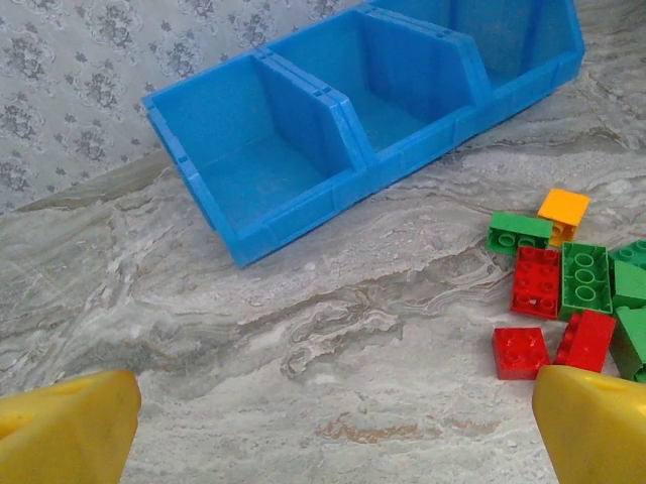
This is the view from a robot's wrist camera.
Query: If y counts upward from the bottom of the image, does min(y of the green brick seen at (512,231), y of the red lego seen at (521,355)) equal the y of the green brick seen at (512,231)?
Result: no
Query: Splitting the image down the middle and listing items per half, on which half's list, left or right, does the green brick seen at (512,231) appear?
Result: right
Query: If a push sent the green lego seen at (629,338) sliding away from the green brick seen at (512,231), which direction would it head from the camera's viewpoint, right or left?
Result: right
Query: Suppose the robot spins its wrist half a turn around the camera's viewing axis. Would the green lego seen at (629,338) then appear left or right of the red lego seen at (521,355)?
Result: left
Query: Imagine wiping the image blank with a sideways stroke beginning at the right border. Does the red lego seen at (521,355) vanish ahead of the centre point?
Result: yes
